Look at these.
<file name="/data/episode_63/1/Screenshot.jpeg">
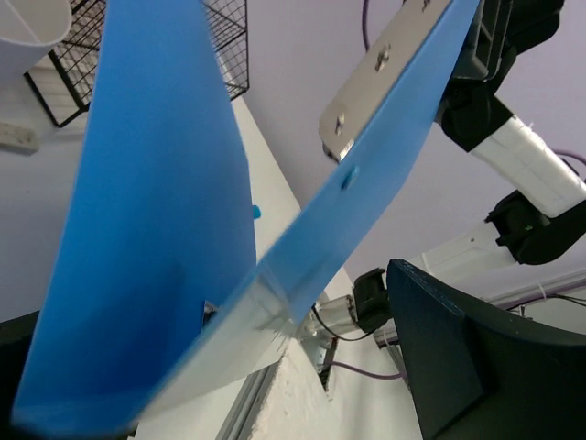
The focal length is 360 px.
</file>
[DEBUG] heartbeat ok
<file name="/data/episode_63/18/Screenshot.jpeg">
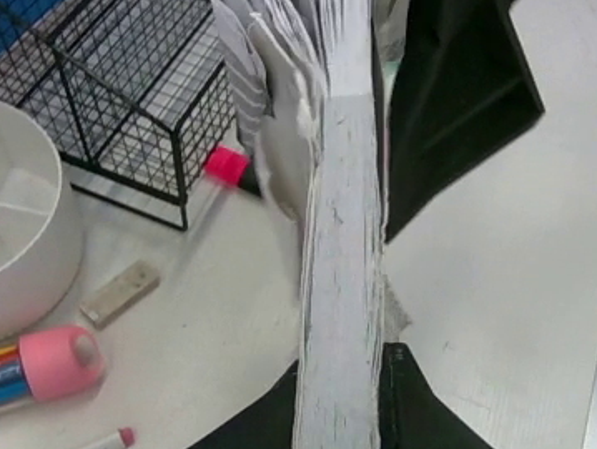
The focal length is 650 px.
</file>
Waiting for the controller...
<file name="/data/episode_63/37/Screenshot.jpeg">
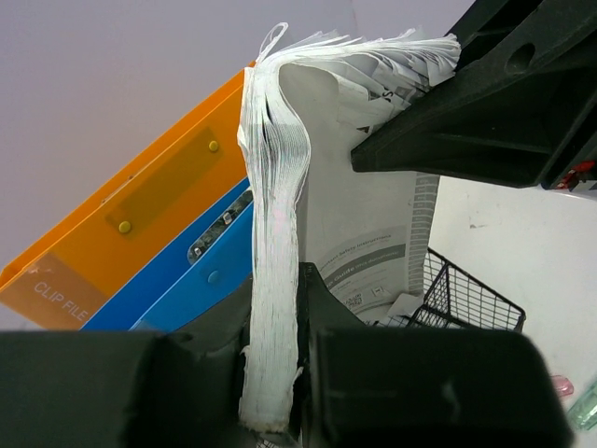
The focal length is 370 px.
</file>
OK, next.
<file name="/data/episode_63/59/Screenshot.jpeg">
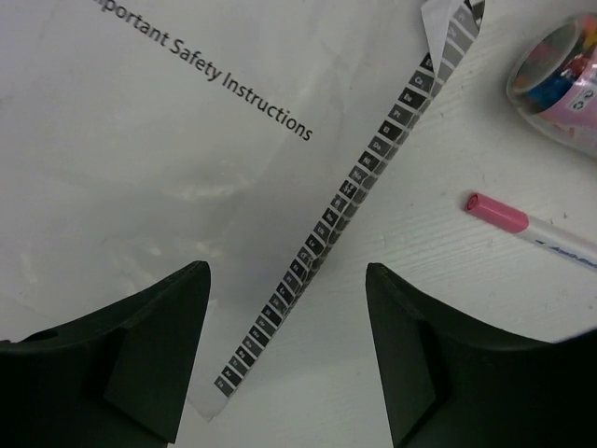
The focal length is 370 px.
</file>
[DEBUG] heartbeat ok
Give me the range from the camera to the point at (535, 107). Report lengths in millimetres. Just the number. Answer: 161
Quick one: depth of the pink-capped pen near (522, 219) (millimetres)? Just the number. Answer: 194
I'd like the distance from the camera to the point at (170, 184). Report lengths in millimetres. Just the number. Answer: 197
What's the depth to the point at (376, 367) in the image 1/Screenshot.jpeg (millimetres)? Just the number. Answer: 893
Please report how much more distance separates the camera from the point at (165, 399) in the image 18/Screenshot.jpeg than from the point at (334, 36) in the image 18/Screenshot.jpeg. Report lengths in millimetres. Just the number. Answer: 308
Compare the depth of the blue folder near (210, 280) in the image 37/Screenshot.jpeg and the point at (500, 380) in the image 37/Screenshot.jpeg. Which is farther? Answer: blue folder near (210, 280) in the image 37/Screenshot.jpeg
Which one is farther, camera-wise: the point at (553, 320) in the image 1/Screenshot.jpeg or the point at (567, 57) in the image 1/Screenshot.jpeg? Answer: point at (553, 320) in the image 1/Screenshot.jpeg
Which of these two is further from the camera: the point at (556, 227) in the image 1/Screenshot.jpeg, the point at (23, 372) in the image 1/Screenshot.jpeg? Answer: point at (556, 227) in the image 1/Screenshot.jpeg
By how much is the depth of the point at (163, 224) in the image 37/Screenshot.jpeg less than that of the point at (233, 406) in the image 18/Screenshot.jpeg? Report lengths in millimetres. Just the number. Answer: 179
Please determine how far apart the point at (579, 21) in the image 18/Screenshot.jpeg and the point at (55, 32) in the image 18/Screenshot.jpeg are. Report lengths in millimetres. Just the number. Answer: 521
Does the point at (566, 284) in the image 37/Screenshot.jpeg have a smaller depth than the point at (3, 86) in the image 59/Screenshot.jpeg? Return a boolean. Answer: False
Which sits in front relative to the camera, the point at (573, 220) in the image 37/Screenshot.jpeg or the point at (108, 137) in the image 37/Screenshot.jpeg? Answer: point at (108, 137) in the image 37/Screenshot.jpeg
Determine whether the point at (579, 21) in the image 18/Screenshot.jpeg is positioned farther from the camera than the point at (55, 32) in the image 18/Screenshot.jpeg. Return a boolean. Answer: True
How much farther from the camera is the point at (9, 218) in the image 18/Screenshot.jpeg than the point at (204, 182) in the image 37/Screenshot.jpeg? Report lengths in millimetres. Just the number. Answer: 132
